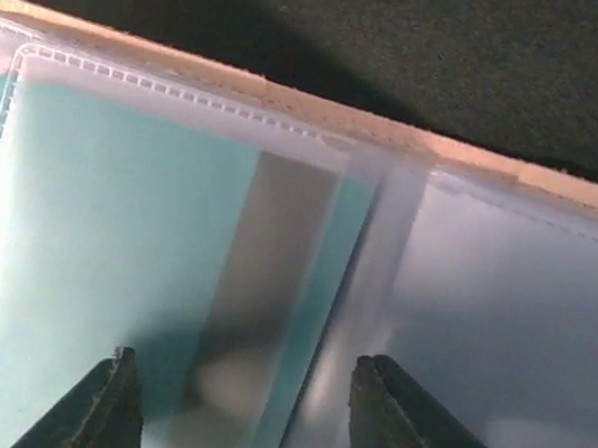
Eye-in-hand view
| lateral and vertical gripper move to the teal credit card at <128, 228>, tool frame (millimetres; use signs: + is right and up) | -18, 25 |
